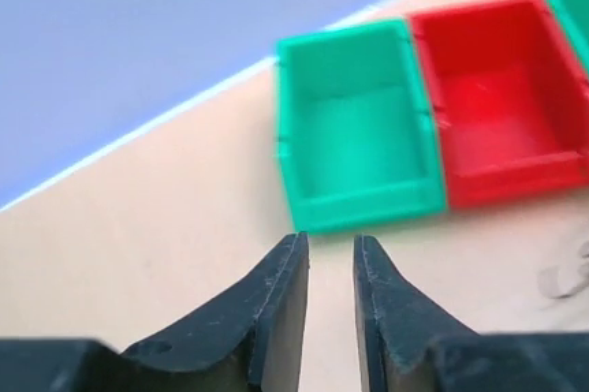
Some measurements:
1. If the hand keeps moving straight where it points, how far until the fingertips are level with the red plastic bin at pixel [513, 94]? I need it in m.
0.301
2. Distance from the end of the fingers to the green plastic bin at pixel [357, 144], please. I need it in m.
0.353
3. quick check: the red plastic bin at pixel [513, 94] left or right of the tool tip
right
